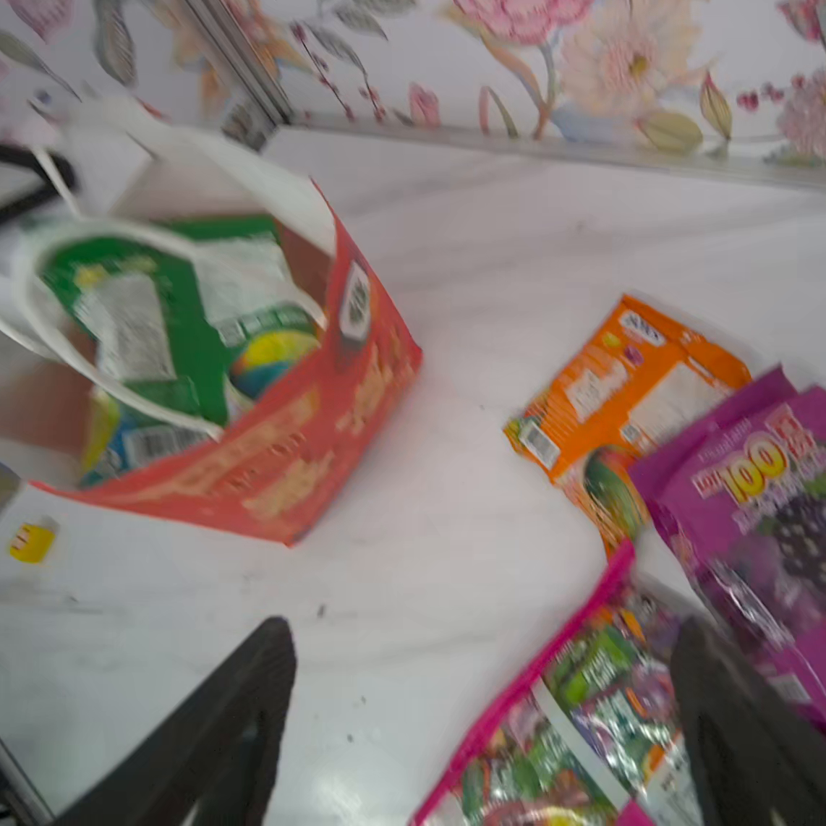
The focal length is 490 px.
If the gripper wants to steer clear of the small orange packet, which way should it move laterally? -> left
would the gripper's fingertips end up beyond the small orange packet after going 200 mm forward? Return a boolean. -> false
